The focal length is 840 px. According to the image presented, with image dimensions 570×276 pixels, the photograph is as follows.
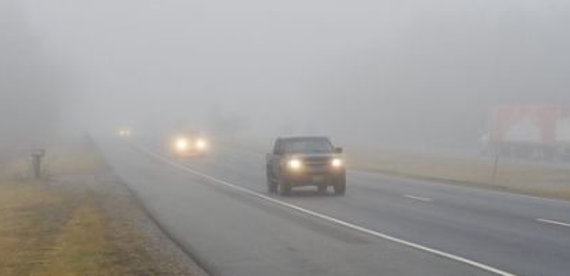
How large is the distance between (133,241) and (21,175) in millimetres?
25113

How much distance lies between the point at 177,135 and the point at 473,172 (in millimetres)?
33767

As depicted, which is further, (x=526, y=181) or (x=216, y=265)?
(x=526, y=181)

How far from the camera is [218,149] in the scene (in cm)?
7968

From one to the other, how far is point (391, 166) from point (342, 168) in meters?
25.1

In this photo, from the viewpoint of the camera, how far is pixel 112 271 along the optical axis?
1141cm

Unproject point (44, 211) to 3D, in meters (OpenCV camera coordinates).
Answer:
(-5.94, 1.81, 21.12)

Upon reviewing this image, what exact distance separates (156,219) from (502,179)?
20475 millimetres

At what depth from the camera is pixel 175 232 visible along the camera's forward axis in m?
16.3

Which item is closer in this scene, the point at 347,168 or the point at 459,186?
the point at 459,186

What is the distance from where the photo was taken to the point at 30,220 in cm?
1876

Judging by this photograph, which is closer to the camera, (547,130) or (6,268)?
(6,268)

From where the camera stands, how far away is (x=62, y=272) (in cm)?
1133

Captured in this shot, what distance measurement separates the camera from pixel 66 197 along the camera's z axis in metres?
25.7

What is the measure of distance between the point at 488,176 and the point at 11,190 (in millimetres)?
20354

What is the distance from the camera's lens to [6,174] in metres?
40.2

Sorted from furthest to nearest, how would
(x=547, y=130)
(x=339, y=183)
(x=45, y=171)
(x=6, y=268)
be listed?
(x=547, y=130), (x=45, y=171), (x=339, y=183), (x=6, y=268)

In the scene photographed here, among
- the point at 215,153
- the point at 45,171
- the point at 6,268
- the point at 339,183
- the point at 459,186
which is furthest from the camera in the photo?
the point at 215,153

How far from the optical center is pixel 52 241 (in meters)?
14.9

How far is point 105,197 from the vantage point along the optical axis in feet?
83.3

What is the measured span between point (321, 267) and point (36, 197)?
1651cm

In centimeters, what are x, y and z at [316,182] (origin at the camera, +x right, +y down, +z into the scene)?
(95, 134, 2536)

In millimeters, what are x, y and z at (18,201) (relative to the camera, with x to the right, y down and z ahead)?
(-7623, 1821, 24498)
